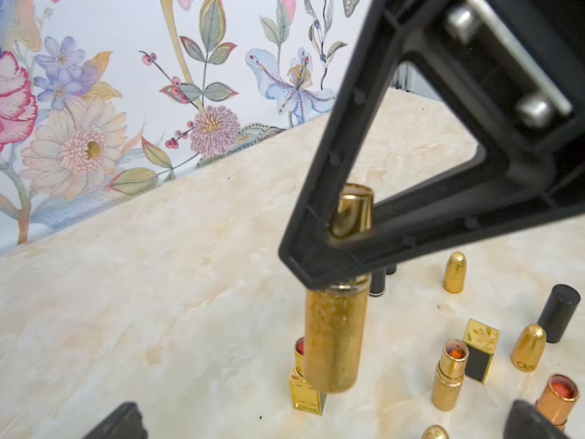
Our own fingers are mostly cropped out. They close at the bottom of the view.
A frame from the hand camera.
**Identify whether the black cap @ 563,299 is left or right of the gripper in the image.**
Easy: right.

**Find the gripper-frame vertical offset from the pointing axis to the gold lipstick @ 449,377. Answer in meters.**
Move the gripper 0.122 m down.

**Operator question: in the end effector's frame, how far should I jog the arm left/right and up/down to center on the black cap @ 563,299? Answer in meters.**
Move the gripper 0.189 m right and 0.102 m down.

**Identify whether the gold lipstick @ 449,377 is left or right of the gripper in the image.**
Easy: right.

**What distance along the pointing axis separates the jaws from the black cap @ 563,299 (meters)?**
It's 0.171 m.

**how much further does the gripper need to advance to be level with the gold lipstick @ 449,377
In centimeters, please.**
About 11.8 cm, forward only.

